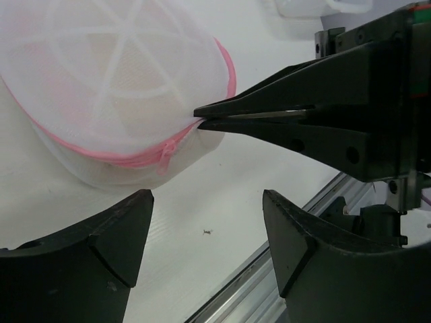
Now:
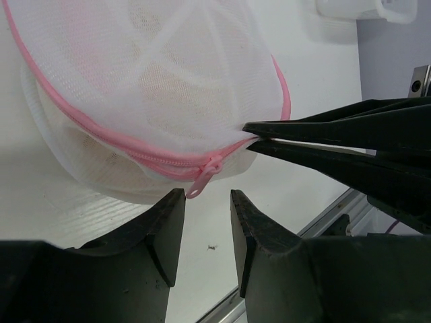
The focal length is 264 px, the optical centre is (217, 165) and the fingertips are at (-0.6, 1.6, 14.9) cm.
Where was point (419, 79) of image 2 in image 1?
[318, 42]
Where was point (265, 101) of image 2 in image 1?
[210, 87]
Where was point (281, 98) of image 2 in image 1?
[226, 81]
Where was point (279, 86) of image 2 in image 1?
[225, 71]
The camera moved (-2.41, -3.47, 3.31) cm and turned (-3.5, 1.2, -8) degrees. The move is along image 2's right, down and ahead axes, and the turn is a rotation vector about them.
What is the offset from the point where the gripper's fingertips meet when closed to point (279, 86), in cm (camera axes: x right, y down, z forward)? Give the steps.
In image 1: (225, 71)
Lens distortion: small
Without the rotation = (225, 71) rotated by (3.5, -1.2, 8) degrees = (234, 54)
Parallax in x = 234 - 279 = -45 px
Pixels from centre = 234 - 217 = 17 px
Depth = (focal length * move right - pixels from centre * move ahead) / parallax = (264 * (-2.41) - 17 * 3.31) / (-45) = (-636.24 - 56.27) / (-45) = -692.51 / (-45) = 15.4 cm
Right of the camera = (x - centre x) * depth / focal length = (279 - 217) * 15.4 / 264 = 3.6 cm
Down from the camera = (y - centre y) * depth / focal length = (86 - 165) * 15.4 / 264 = -4.6 cm
From the fingertips = (right, down, depth) - fingertips = (3.6, -4.6, 15.4) - (-0.6, 1.6, 14.9) = (4.2, -6.2, 0.5) cm
Would closing now pinch that exact spot? no
